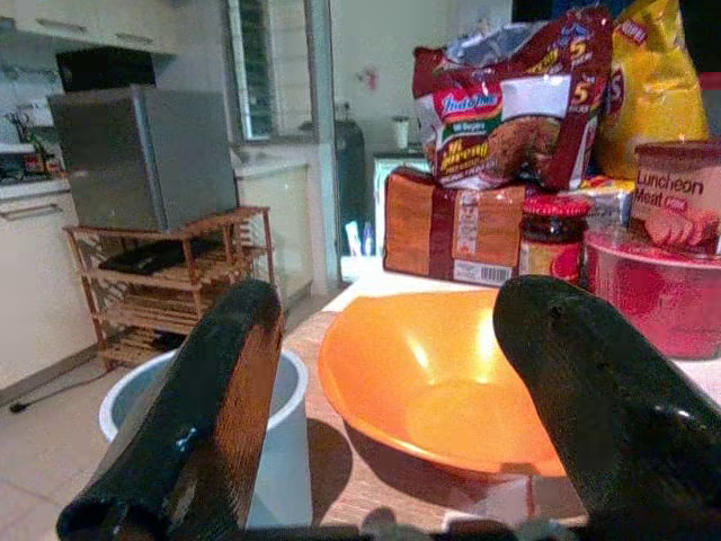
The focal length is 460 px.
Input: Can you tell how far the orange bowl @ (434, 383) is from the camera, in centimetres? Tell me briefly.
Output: The orange bowl @ (434, 383) lies at roughly 31 centimetres from the camera.
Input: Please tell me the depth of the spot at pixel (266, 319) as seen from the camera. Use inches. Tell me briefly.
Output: The z-distance from the camera to the spot at pixel (266, 319) is 4 inches.
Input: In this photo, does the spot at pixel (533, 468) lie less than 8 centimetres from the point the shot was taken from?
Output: No
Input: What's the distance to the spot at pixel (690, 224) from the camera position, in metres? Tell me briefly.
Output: The z-distance from the camera to the spot at pixel (690, 224) is 0.33 metres.
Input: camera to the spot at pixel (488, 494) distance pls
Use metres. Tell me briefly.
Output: The range from the camera to the spot at pixel (488, 494) is 0.24 metres.
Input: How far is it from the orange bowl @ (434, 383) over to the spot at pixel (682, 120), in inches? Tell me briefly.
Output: distance from the orange bowl @ (434, 383) to the spot at pixel (682, 120) is roughly 13 inches
